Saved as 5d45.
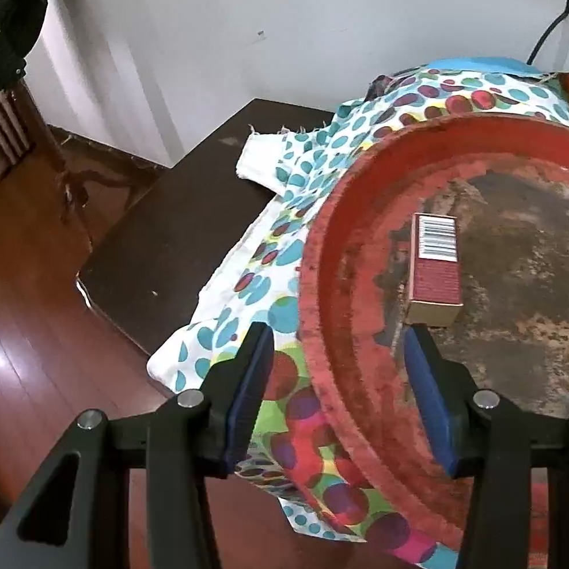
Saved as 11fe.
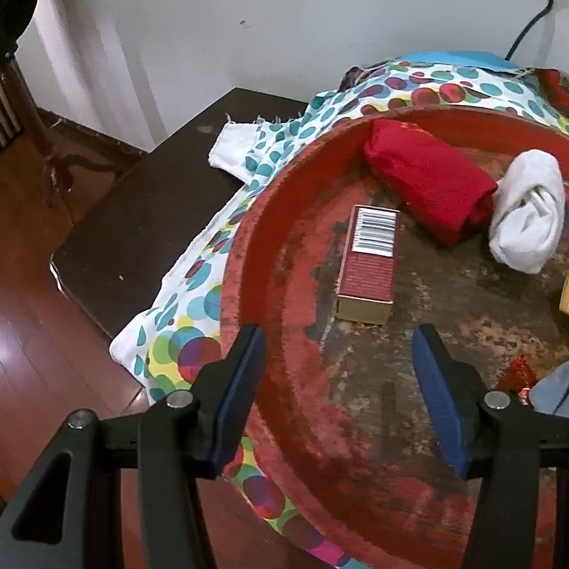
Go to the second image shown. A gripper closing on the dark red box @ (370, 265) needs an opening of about 28 mm.
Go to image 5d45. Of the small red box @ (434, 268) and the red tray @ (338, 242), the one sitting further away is the red tray.
